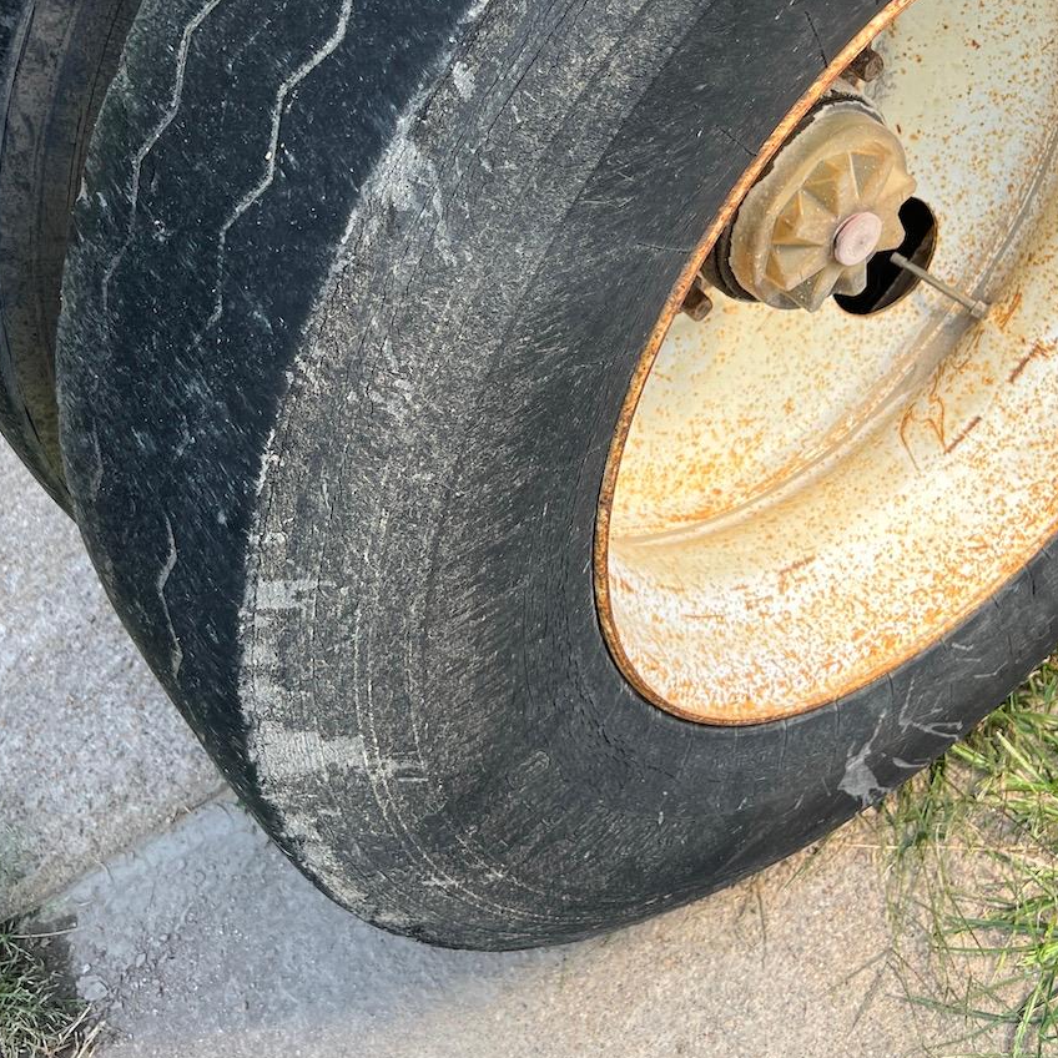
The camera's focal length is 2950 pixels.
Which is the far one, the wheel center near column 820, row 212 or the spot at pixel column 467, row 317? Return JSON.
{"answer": "wheel center near column 820, row 212"}
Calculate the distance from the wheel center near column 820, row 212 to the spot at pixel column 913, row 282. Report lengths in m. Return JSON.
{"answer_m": 0.27}
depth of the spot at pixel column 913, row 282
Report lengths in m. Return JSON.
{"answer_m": 2.22}
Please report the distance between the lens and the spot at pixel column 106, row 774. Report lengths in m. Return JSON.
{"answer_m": 2.30}
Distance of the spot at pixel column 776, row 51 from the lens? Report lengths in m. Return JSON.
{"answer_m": 1.67}
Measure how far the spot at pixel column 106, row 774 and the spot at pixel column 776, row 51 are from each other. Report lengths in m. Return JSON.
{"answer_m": 0.96}
